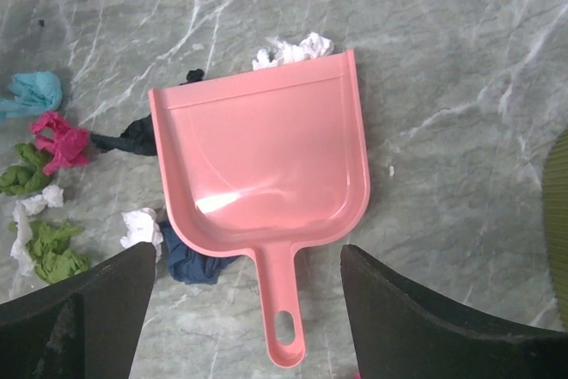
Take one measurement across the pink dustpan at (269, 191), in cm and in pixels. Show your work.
Physical span ≈ 20.3 cm
Endpoints: (250, 72), (298, 363)
Span in pixels = √((298 − 250)² + (363 − 72)²) = 295 px
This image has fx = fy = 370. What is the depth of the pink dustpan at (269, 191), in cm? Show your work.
Distance from the camera = focal length × physical span / span in pixels = 370 × 20.3 / 295 = 25.5 cm
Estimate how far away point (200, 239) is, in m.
0.266
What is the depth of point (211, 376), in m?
0.290
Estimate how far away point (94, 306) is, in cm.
9.7
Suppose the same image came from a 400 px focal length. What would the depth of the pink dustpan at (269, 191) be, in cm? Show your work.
Distance from the camera = focal length × physical span / span in pixels = 400 × 20.3 / 295 = 27.5 cm
